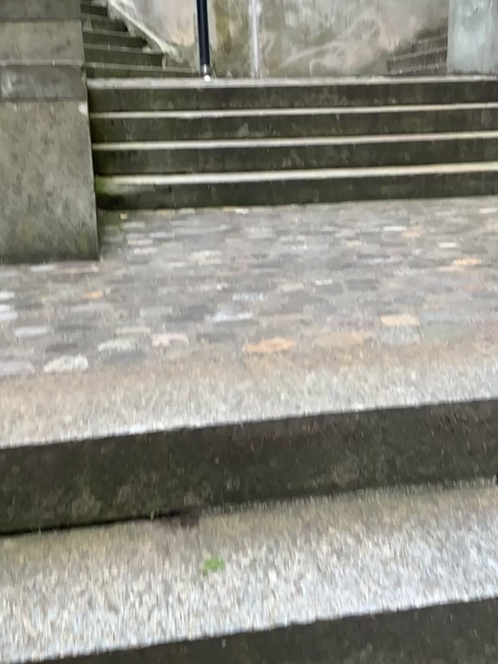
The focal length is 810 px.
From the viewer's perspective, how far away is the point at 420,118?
4.83 meters

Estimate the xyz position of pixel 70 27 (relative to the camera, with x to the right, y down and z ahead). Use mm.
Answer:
(-795, -1355, 3576)

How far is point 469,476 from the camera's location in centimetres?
152

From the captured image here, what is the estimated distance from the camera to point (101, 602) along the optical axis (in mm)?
1259

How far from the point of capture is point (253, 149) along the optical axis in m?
4.50

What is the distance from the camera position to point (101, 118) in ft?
15.2

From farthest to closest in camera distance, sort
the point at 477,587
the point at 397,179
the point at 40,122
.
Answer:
the point at 397,179, the point at 40,122, the point at 477,587

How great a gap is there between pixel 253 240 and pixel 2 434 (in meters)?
1.92

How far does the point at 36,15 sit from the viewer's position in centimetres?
359

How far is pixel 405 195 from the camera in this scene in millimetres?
4205

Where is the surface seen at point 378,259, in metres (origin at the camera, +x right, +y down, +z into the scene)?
(0.45, -0.25, 2.80)

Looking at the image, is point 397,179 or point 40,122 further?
point 397,179

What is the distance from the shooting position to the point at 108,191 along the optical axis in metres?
4.14

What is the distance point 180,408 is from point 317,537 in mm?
346

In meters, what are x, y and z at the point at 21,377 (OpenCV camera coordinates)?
(-0.47, 0.09, 1.73)

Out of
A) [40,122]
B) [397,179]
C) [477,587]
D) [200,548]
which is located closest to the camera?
[477,587]

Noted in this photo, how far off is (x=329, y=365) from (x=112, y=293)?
910mm

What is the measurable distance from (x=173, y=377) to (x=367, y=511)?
19.1 inches

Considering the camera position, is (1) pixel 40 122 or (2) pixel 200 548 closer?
(2) pixel 200 548

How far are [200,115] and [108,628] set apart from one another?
391 centimetres

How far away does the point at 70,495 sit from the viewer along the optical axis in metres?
1.41

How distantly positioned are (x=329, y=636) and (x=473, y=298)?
1286mm
